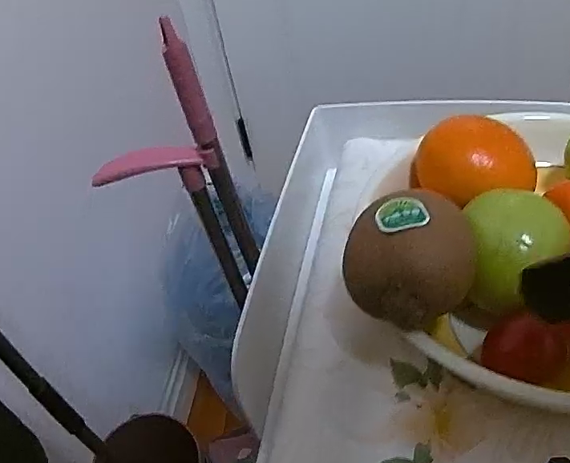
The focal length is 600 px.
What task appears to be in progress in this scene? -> The gripper appears to be picking up or placing fruit at the dish.
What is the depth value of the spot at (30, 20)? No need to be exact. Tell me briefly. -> From where the picture was taken, the spot at (30, 20) is about 0.77 metres away.
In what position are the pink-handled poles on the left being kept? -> The pink-handled poles are standing roughly upright with a slight lean.
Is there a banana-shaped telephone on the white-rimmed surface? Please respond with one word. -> No
